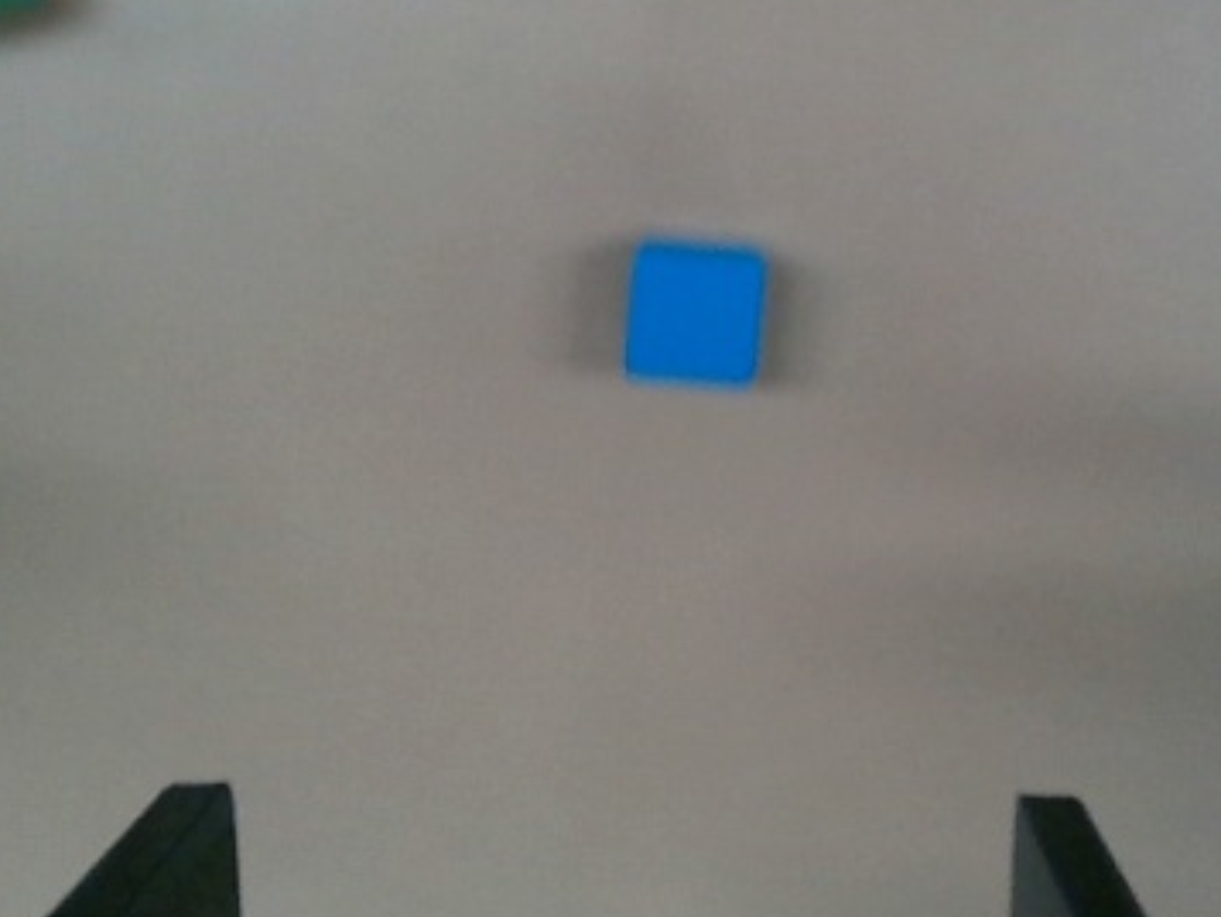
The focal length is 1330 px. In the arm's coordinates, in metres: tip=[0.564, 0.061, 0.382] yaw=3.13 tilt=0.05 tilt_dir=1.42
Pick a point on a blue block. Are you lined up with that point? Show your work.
Blue block: pixel (696, 309)
Going straight down, the gripper lands at: (695, 353)
Offset right in the picture: about 0.001 m
Offset up in the picture: about 0.016 m
Picture right, in the arm's axes = (cos(yaw), sin(yaw)) = (cos(3.13), sin(3.13)) = (-1.000, 0.012)
Picture up, in the arm's axes = (-sin(yaw), cos(yaw)) = (-0.012, -1.000)
Move = offset right * picture right + offset up * picture up = 0.001 * (-1.000, 0.012) + 0.016 * (-0.012, -1.000) = (-0.001, -0.016) m
New position = tip + move = (0.564, 0.061) + (-0.001, -0.016) = (0.563, 0.045) m
Length of the move = sqrt((-0.001)^2 + (-0.016)^2) = 0.016 m
Lined up (within 0.02 m)? 0.016 < 0.02, so yes
